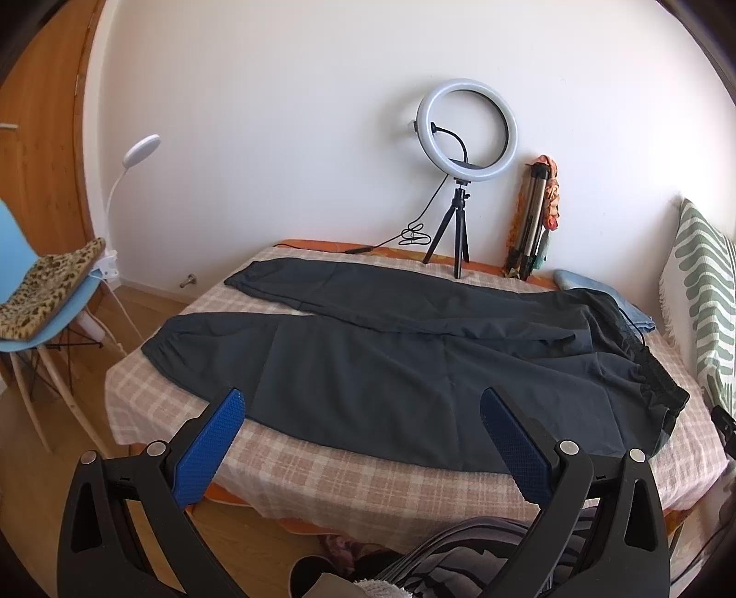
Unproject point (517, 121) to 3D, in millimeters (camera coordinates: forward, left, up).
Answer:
(508, -381, 452)

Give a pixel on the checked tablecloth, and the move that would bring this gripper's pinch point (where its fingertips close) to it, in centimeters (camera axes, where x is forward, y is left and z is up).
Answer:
(368, 488), offset (9.7, -0.6, -13.9)

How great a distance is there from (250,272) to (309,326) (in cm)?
24.3

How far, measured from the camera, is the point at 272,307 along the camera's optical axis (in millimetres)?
488

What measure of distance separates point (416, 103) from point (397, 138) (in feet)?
0.353

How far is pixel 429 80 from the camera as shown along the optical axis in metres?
0.516

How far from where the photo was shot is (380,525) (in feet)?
0.711

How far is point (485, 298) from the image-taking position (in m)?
0.508

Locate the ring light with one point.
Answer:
(465, 138)

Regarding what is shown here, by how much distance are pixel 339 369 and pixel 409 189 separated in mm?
526

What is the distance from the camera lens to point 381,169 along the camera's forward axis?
673 mm

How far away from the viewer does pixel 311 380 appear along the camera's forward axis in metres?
0.338

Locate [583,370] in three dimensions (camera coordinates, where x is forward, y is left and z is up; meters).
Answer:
(0.341, -0.353, -0.105)

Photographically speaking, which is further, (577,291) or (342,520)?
(577,291)

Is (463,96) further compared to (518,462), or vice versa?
(463,96)

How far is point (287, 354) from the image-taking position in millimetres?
375

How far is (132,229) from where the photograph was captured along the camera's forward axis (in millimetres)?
1029

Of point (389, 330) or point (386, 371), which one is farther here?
point (389, 330)

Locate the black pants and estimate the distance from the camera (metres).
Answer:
(391, 364), 0.366 metres

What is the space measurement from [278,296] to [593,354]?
56.6cm
